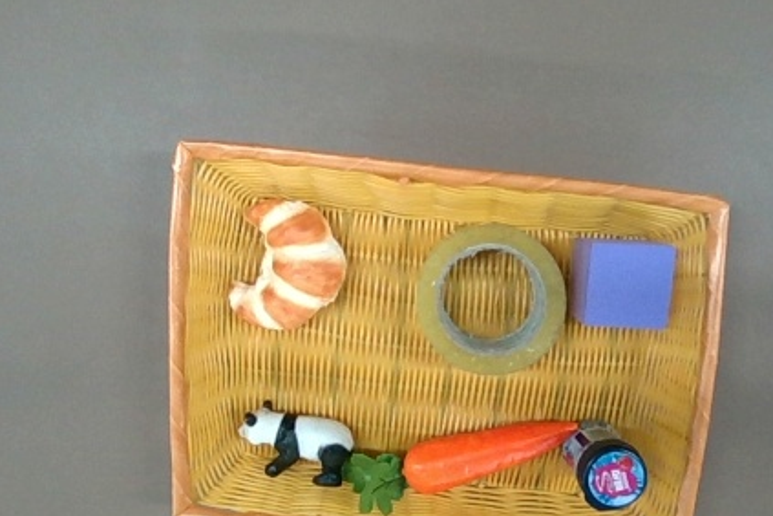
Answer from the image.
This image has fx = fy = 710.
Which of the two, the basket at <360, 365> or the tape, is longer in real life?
the basket
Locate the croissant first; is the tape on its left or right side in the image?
right
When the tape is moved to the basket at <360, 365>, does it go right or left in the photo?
left
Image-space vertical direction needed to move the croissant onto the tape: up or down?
down
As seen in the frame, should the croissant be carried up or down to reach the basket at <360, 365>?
down
